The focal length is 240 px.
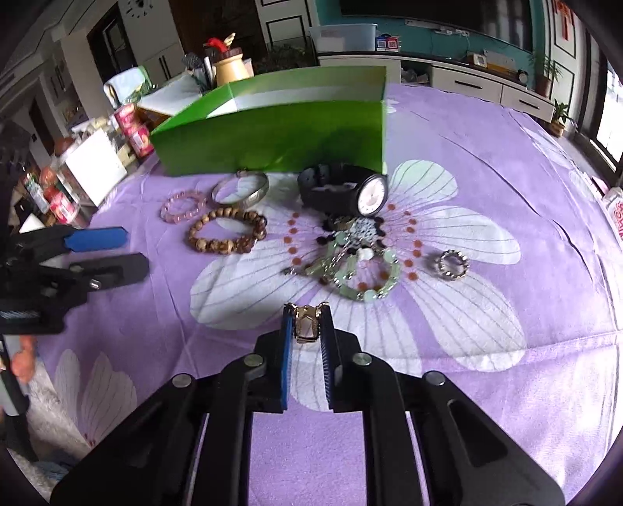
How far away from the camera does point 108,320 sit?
0.15m

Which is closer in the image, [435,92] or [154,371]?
[154,371]

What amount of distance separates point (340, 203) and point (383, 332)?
0.294 ft

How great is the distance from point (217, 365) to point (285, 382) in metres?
0.07

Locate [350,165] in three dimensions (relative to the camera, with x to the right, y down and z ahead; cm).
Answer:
(3.5, -7.4, 19.1)

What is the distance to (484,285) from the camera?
4.94 inches

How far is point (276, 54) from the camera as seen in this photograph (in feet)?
4.64

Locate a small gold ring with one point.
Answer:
[305, 327]

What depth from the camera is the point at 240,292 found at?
6.08 inches

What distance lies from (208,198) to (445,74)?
1.88m

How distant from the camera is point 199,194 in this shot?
0.760 feet

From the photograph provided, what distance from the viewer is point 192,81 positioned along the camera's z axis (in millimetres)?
395

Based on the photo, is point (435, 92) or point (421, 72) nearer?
point (435, 92)

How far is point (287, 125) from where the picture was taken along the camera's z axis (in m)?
0.18

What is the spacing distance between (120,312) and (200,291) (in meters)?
0.09

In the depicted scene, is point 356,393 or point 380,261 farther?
point 380,261

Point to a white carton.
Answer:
[93,165]

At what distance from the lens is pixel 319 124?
17.5 cm

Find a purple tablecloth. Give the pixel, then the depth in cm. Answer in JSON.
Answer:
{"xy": [486, 128], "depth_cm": 25.8}

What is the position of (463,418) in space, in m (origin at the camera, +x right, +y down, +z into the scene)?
(0.045, 0.048, 0.046)
